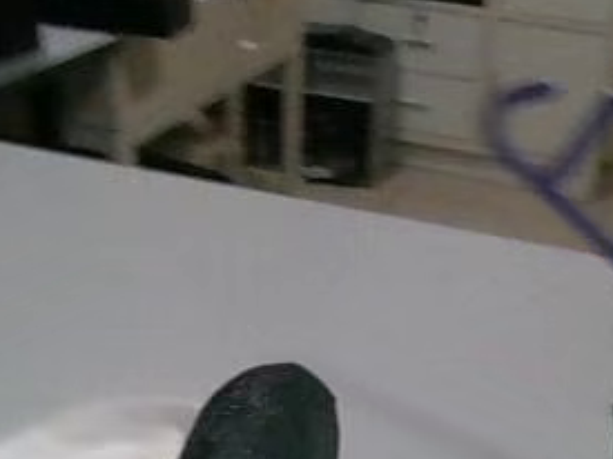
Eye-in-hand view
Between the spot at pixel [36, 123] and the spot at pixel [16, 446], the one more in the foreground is the spot at pixel [16, 446].
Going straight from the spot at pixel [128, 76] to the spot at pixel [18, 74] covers 5.9 in.
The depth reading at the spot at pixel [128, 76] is 39.5 in.
